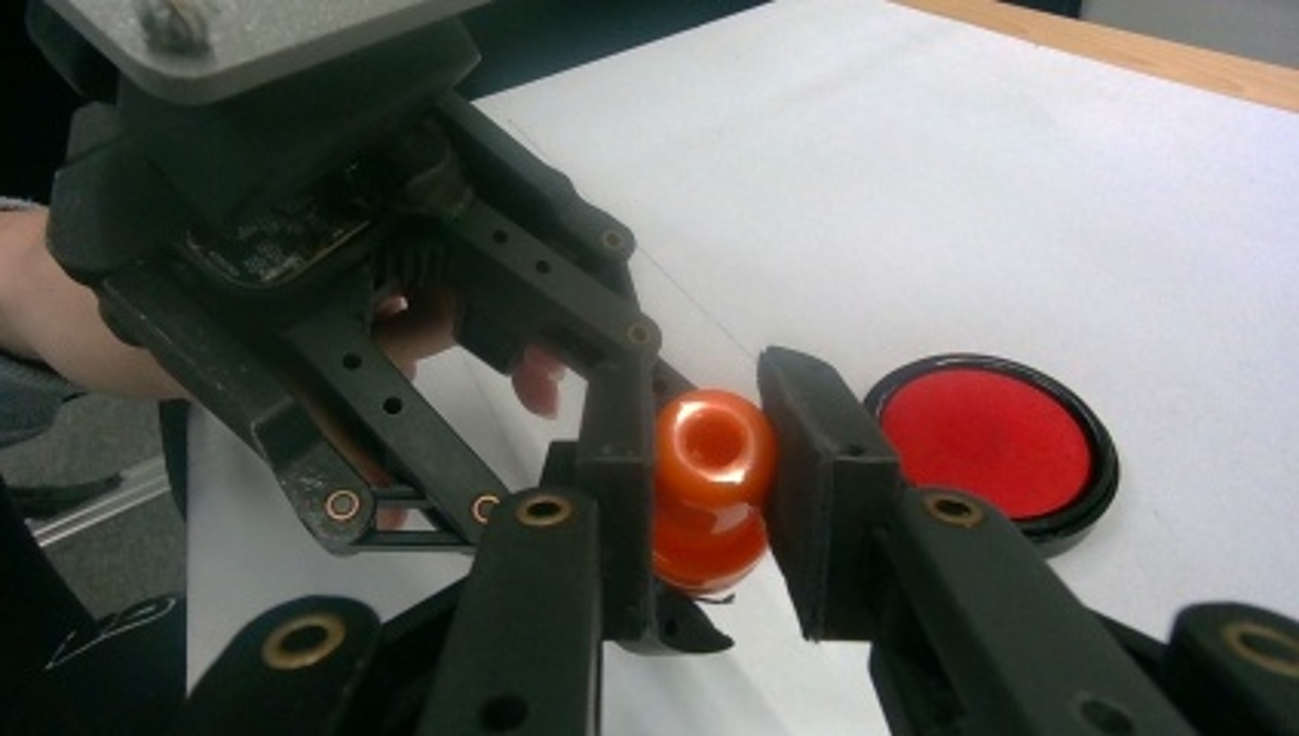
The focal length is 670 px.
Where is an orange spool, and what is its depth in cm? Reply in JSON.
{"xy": [715, 470], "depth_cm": 9.3}
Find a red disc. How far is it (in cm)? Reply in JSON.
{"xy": [991, 440], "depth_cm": 19.1}
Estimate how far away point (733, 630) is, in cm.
17.4
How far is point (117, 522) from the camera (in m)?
1.132
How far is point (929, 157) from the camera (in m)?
0.327
